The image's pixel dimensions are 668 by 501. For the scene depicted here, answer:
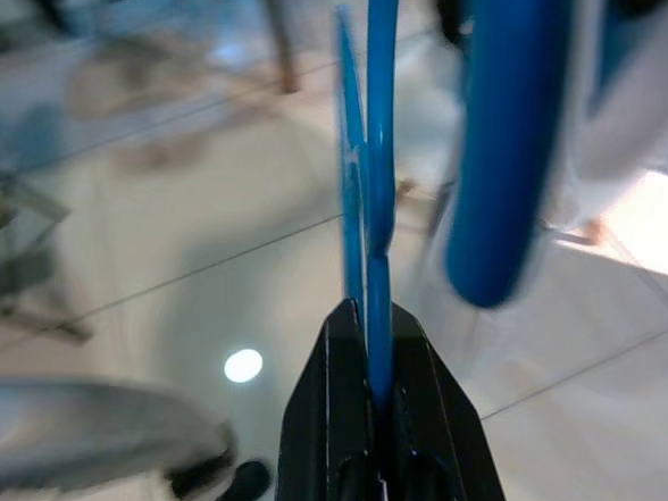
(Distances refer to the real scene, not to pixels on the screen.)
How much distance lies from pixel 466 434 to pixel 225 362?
0.848 metres

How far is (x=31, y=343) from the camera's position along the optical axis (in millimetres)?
931

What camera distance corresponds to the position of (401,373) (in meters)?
0.075

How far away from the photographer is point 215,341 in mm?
885

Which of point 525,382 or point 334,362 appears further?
point 525,382

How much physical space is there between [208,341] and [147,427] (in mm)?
479

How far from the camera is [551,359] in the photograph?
0.836 meters

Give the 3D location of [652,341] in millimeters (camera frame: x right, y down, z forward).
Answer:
(576, 164, 829)

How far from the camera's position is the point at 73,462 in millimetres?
360

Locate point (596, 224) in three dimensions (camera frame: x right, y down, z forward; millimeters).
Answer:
(550, -55, 959)

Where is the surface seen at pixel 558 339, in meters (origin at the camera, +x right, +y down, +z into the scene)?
(0.417, 0.164, 0.852)

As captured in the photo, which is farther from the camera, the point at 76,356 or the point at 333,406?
the point at 76,356

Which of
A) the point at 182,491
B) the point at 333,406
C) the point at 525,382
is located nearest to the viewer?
the point at 333,406

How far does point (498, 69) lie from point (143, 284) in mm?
996

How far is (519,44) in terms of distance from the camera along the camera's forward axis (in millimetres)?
78

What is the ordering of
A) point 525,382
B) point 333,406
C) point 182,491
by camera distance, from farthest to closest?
point 525,382 > point 182,491 > point 333,406

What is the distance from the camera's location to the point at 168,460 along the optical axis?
1.467 ft

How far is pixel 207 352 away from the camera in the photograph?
34.39 inches

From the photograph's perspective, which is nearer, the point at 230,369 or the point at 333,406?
the point at 333,406

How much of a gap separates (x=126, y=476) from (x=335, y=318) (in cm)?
42.7

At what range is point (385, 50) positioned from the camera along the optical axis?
0.075m

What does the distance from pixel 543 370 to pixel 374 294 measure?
0.868m

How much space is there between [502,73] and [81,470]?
1.411 feet
